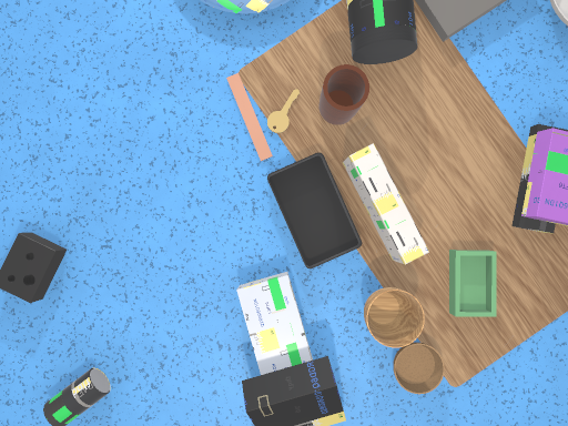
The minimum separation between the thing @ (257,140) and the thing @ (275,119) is 0.8 centimetres.
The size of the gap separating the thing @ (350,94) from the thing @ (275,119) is 2.5 centimetres.
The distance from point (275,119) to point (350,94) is 8.8 centimetres.
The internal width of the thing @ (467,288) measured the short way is 3.4 centimetres.
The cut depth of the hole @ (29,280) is 1.4 centimetres.
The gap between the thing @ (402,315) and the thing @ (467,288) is 4.9 centimetres.
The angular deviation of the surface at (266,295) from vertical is 90°.
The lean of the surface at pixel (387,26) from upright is 85°.
